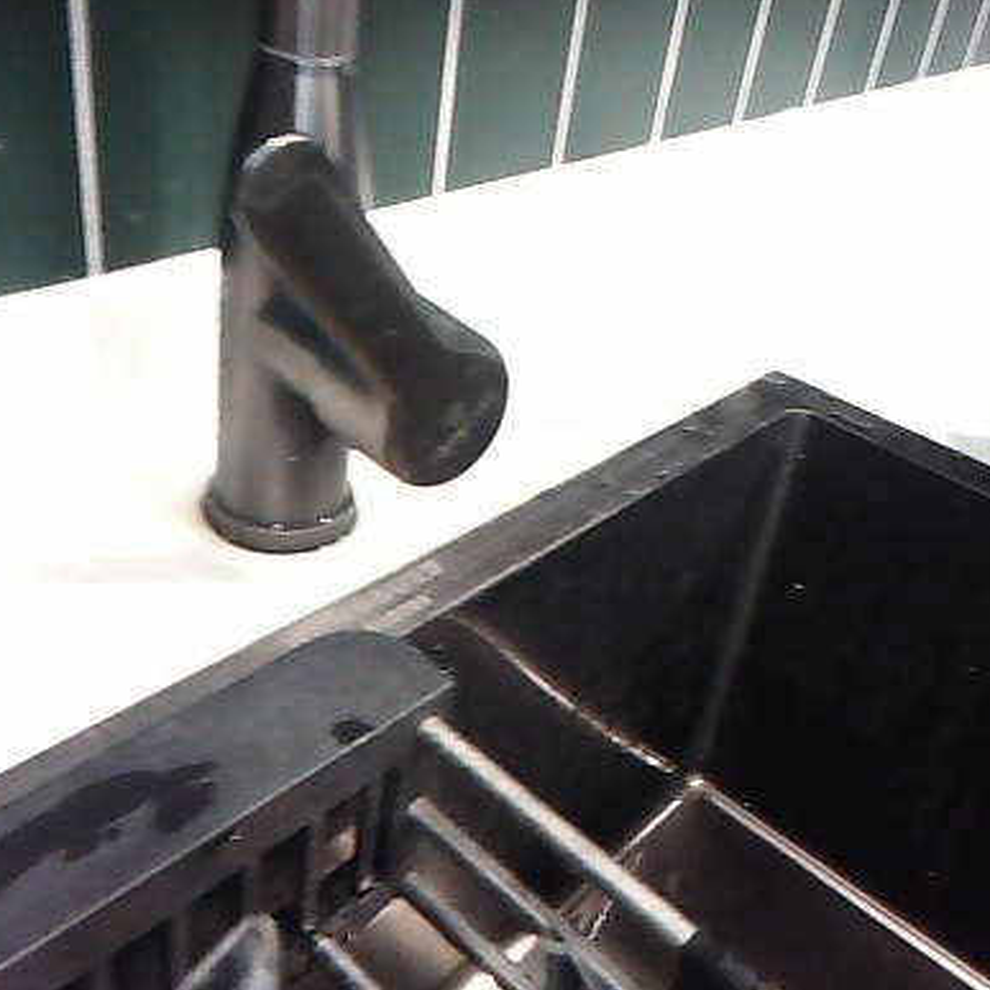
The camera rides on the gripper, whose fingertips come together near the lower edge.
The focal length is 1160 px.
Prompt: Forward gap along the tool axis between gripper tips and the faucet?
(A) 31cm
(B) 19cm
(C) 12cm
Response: (B) 19cm

